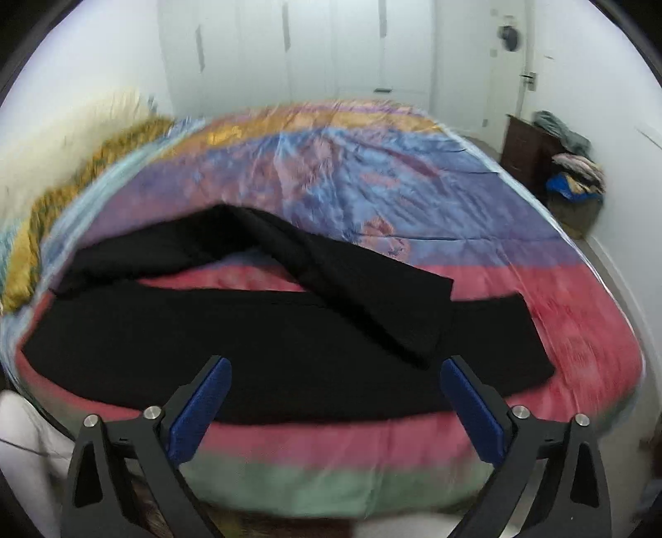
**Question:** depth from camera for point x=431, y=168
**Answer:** About 53.4 centimeters.

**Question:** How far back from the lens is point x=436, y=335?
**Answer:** Close to 24.0 centimeters.

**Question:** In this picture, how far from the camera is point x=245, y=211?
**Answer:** Point x=245, y=211 sits about 34.1 centimeters away.

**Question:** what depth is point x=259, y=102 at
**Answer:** It's 184.3 centimeters away.

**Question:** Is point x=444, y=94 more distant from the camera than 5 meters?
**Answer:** no

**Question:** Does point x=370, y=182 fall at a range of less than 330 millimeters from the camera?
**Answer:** no

